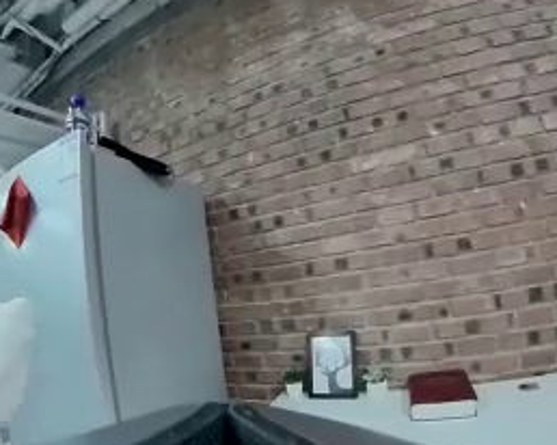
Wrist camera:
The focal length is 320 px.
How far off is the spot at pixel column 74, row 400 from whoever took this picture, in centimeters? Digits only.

58.1

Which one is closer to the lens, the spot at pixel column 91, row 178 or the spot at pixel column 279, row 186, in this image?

spot at pixel column 91, row 178

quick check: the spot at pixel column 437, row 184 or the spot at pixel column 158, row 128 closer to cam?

spot at pixel column 437, row 184

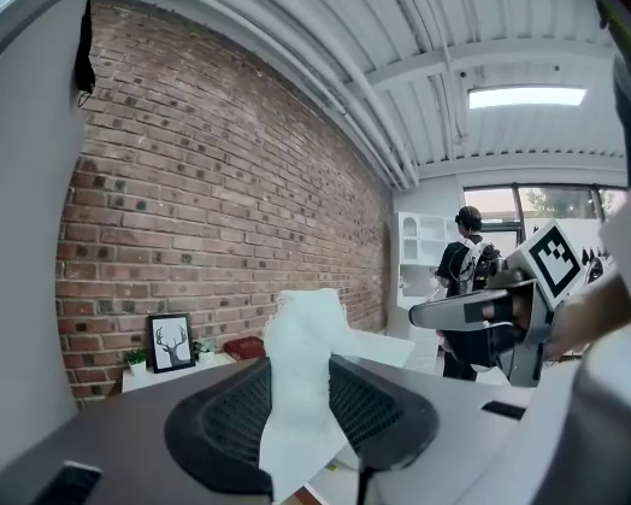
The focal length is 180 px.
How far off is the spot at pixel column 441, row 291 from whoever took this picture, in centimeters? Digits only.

210.1

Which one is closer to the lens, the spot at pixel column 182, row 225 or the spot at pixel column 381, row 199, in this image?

spot at pixel column 182, row 225

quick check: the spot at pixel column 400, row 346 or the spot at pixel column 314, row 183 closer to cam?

spot at pixel column 400, row 346

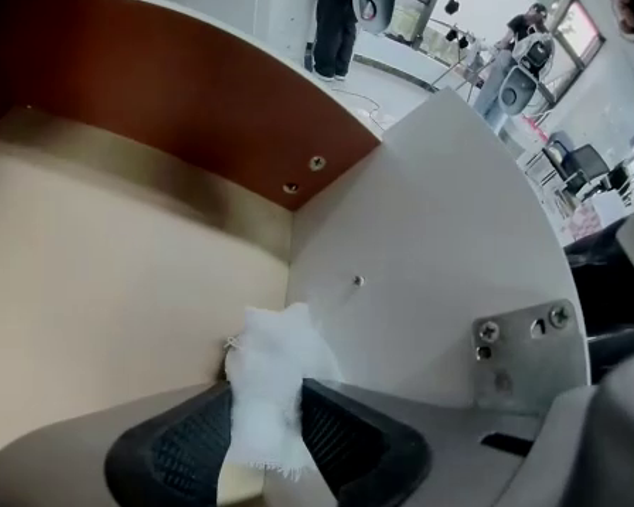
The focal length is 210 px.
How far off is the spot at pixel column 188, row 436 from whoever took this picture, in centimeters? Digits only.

4.8

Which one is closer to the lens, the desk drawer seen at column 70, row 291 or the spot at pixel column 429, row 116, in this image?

desk drawer seen at column 70, row 291

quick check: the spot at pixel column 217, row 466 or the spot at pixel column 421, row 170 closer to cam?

spot at pixel column 217, row 466

